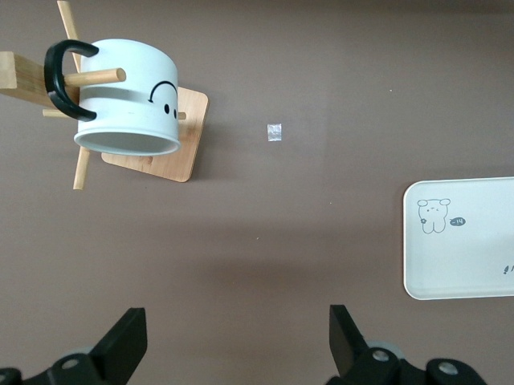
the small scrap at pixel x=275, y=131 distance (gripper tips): 0.427 m
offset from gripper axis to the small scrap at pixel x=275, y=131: 0.037 m to the right, then 0.141 m up
